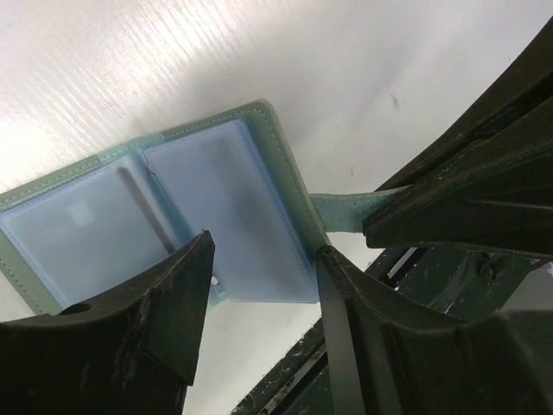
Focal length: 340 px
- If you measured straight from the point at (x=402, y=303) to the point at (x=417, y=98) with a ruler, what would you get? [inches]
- Roughly 8.4 inches.
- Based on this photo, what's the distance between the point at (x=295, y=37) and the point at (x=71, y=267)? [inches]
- Roughly 6.9 inches.
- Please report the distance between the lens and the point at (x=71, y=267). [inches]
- Roughly 6.5 inches.
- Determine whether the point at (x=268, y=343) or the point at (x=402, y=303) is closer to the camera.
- The point at (x=402, y=303).
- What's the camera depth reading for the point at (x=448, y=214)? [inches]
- Roughly 4.5 inches.
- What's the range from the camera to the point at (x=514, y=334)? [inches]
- Roughly 1.3 inches.
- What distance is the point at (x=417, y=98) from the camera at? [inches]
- Roughly 9.9 inches.
